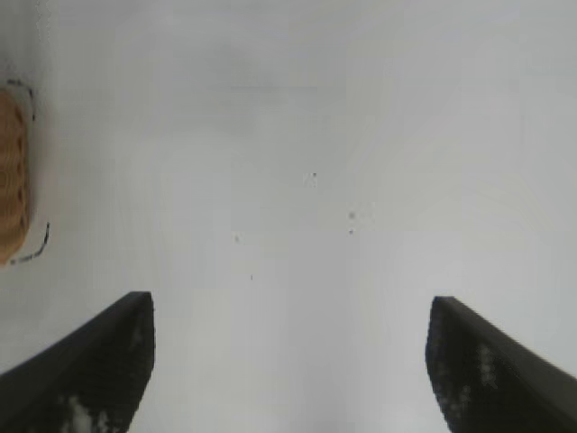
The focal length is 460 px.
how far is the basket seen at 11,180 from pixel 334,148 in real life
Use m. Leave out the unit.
0.229
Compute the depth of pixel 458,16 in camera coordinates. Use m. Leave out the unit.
0.333
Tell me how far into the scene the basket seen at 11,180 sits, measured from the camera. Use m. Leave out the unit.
0.324
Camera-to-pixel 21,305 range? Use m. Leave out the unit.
0.373
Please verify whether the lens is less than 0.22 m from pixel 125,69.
no
